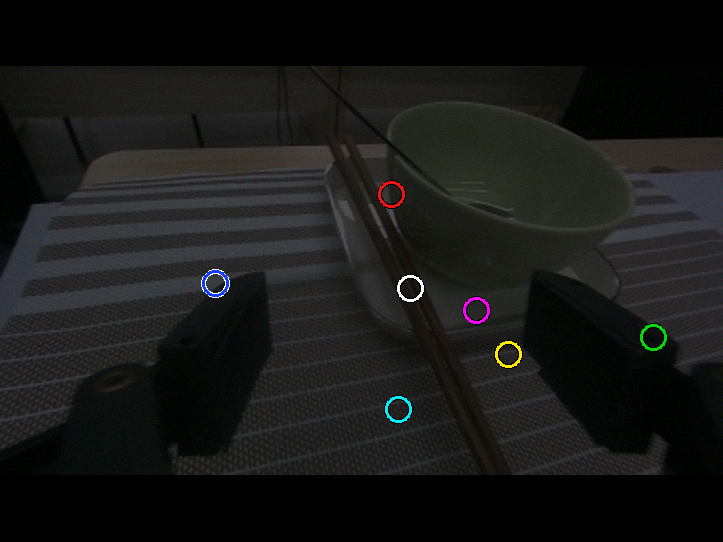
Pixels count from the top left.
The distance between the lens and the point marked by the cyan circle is 15.8cm.
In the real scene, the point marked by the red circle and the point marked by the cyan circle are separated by 10.5cm, point to point.
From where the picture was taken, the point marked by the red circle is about 19.3cm away.
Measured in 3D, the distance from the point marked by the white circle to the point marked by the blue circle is 10.1cm.
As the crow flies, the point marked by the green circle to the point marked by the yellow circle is 12.3cm.
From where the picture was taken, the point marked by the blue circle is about 19.3cm away.
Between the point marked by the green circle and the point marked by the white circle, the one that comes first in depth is the point marked by the green circle.
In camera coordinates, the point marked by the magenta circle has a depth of 19.3cm.
